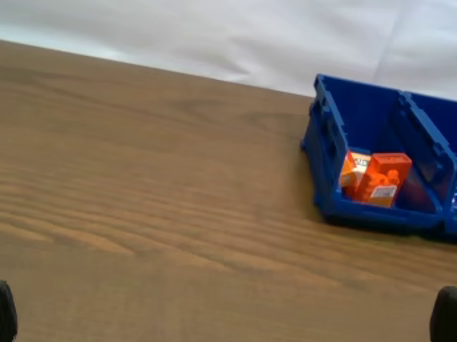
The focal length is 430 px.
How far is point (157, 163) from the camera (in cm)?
42.7
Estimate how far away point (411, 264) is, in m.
0.368
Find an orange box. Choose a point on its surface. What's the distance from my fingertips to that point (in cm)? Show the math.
Where the fingertips would meet: at (215, 312), depth ≈ 9.6 cm
Orange box: at (385, 177), depth ≈ 38.0 cm
Forward = object depth − fingertip depth = 38.0 − 9.6 = 28.4 cm
Right of the fingertips ≈ 15.1 cm
Down from the fingertips ≈ -1.4 cm
Straight-line distance = √(forward² + right² + down²) = √(28.4² + 15.1² + (-1.4)²) = 32.2 cm
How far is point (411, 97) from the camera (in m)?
0.455
